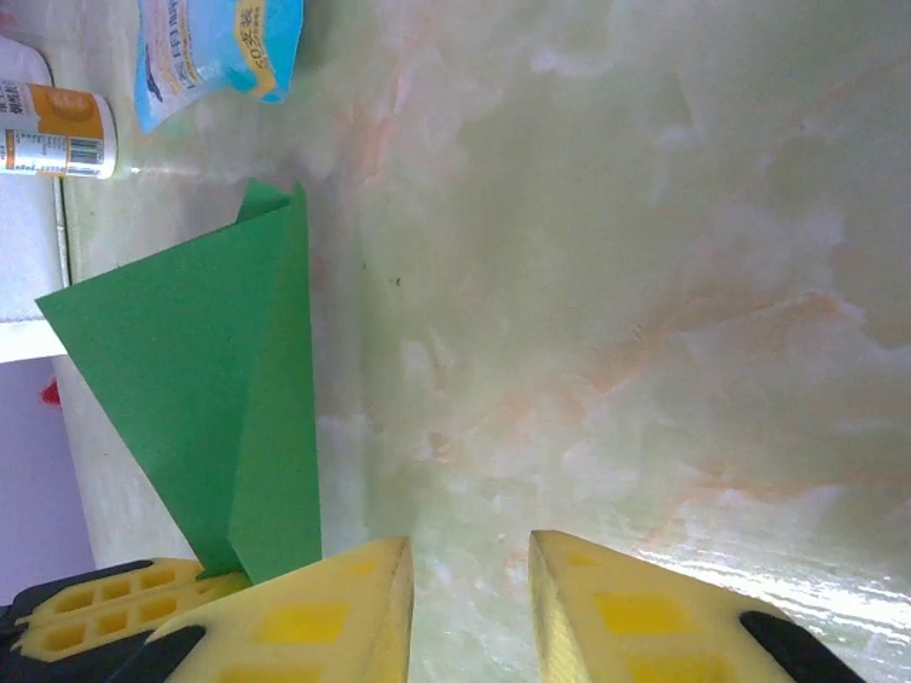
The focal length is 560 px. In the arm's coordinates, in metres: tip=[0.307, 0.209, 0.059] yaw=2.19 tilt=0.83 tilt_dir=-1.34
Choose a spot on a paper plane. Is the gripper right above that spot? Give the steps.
Paper plane: at (199, 370)
Spot straight below the gripper: (616, 479)
Offset right in the image: about -0.112 m
Offset up in the image: about 0.018 m
Image right, in the arm's axes = (cos(yaw), sin(yaw)) = (cos(2.19), sin(2.19)) = (-0.580, 0.814)
Image up, in the arm's axes = (-sin(yaw), cos(yaw)) = (-0.814, -0.580)
Move = offset right * image right + offset up * image up = -0.112 * (-0.580, 0.814) + 0.018 * (-0.814, -0.580) = (0.050, -0.102) m
Goal = tip + move = (0.307, 0.209) + (0.050, -0.102) = (0.357, 0.107) m
Distance to move = sqrt(0.050^2 + (-0.102)^2) = 0.114 m
Lined up (within 0.02 m)? 0.114 >= 0.02, so no
